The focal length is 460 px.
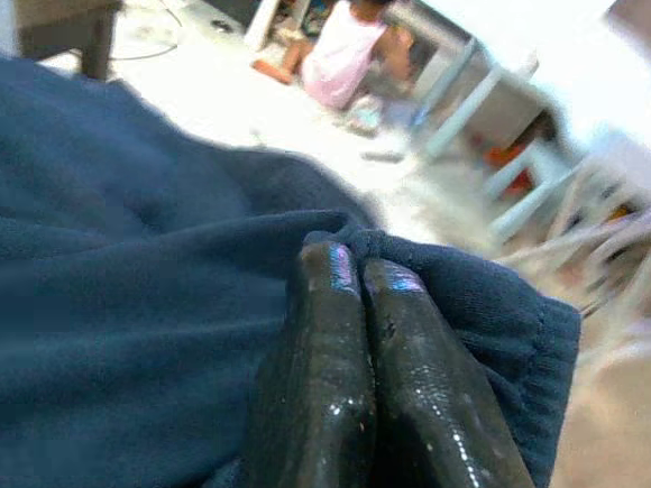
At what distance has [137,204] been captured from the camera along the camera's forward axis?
12.7cm

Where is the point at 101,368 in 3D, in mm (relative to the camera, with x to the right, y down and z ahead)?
(-39, 22, 77)

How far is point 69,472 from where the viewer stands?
6.9 centimetres

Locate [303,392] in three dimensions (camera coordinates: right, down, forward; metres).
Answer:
(-0.003, 0.017, 0.052)

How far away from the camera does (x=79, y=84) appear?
0.145 m

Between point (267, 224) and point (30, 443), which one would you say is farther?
point (267, 224)

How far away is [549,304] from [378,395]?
54 mm

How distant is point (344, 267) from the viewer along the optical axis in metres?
0.076

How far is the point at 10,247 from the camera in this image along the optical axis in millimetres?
91

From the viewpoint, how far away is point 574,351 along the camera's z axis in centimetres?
9.0

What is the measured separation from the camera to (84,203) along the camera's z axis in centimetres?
10.9

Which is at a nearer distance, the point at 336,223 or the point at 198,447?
the point at 198,447

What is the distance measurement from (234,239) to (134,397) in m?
0.042

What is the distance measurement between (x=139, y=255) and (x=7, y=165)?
41mm

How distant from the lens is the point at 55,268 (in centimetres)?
9.0

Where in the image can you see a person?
[344, 53]

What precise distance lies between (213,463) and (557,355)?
0.068 meters
